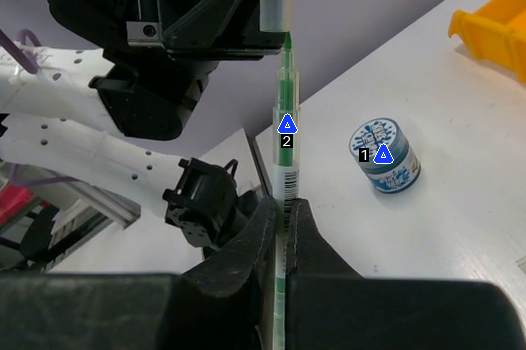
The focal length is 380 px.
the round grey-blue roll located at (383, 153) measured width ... 0.06 meters
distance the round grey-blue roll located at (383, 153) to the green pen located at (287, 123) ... 0.31 meters
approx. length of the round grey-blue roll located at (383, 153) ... 0.09 meters
